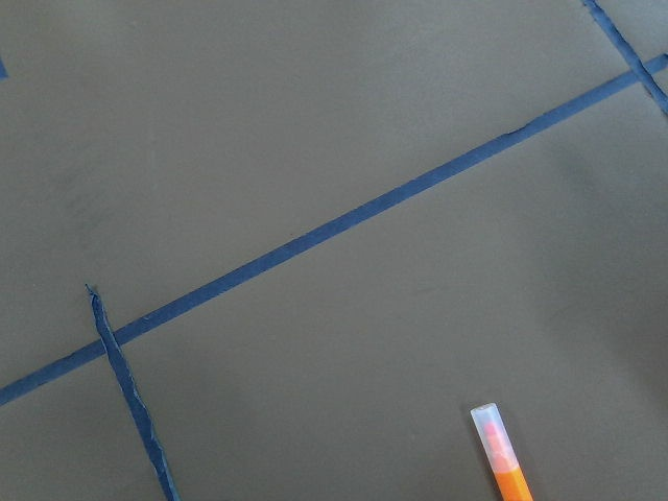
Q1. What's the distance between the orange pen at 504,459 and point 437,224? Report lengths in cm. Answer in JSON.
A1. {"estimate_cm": 14.8}

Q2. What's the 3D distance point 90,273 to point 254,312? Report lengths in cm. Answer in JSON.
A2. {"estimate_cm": 11.0}

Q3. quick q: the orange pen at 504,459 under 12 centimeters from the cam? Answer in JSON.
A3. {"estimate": false}

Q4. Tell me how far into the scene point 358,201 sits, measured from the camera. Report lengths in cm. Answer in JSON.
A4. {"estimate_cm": 32.1}

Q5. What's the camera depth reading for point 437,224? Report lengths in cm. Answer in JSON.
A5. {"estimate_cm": 31.7}

